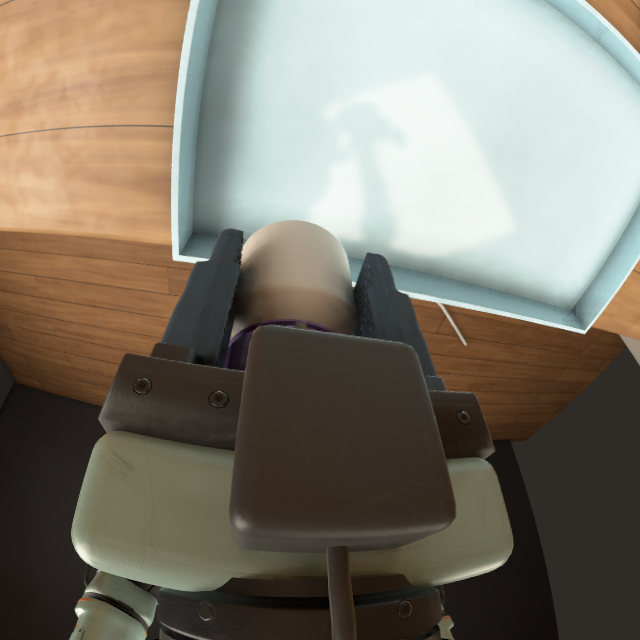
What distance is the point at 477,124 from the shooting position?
20.9 centimetres

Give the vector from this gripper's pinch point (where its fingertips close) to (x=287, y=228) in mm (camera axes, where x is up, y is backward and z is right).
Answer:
(22, -12, -8)

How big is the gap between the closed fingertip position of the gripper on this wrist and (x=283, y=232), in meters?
0.023

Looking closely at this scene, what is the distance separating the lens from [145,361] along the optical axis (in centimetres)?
6.9

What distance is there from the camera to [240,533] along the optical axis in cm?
3.3

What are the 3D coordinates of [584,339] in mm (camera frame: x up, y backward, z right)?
(-122, -1572, 1654)

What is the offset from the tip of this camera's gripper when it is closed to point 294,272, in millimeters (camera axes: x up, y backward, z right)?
(-6, 17, -2)

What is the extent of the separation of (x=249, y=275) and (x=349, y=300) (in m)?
0.047

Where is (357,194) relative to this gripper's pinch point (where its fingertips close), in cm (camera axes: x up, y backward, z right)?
(7.7, -9.9, 4.0)

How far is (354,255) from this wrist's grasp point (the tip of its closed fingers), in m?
0.149

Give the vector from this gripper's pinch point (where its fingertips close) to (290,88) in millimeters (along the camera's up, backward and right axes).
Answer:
(140, -38, -12)

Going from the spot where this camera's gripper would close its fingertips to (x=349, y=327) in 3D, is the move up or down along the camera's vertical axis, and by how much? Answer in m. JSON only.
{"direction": "down", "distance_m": 0.030}

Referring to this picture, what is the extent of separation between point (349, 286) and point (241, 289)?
0.053 metres

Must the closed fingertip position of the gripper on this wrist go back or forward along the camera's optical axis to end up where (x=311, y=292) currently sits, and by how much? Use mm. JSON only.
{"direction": "back", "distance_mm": 22}

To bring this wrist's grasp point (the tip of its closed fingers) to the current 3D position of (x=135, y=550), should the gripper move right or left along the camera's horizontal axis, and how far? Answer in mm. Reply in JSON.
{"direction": "left", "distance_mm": 22}

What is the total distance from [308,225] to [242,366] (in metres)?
0.093

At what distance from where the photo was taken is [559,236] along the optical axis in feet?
0.911

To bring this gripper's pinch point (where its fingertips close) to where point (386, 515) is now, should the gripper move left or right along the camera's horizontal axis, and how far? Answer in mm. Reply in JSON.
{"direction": "right", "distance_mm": 18}

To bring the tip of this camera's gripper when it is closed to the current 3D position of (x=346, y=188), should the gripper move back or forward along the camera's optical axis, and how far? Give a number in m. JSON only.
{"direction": "forward", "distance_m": 0.095}

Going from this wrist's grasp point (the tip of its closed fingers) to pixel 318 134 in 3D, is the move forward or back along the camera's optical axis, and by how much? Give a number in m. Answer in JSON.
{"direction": "forward", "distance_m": 0.063}
